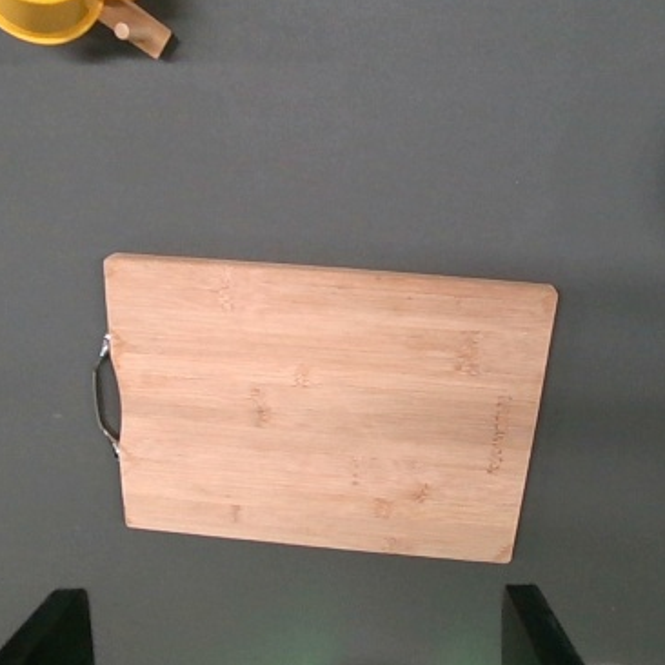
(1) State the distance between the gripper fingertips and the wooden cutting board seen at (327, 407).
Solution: 383 millimeters
